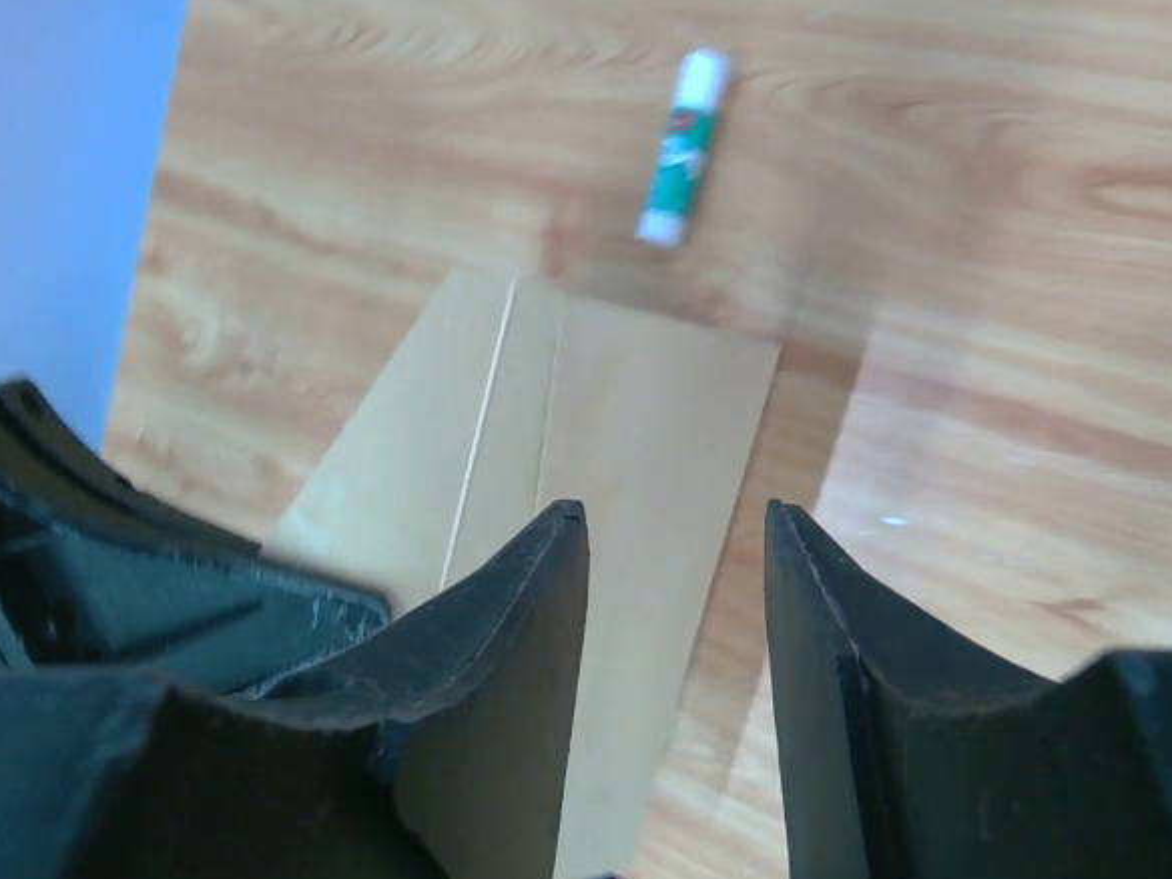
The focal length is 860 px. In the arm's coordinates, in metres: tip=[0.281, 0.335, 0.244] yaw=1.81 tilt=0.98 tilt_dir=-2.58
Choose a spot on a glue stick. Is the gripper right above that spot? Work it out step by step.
Glue stick: pixel (703, 77)
Where the gripper would land: (904, 481)
Offset right in the picture ≈ -0.080 m
Offset up in the picture ≈ 0.177 m
Picture right, in the arm's axes = (cos(yaw), sin(yaw)) = (cos(1.81), sin(1.81)) = (-0.237, 0.972)
Picture up, in the arm's axes = (-sin(yaw), cos(yaw)) = (-0.972, -0.237)
Move = offset right × picture right + offset up × picture up = -0.080 × (-0.237, 0.972) + 0.177 × (-0.972, -0.237) = (-0.153, -0.120) m
Target = tip + move = (0.281, 0.335) + (-0.153, -0.120) = (0.128, 0.215) m
Distance to move = √((-0.153)² + (-0.120)²) = 0.194 m
Lined up (within 0.02 m)? 0.194 ≥ 0.02, so no
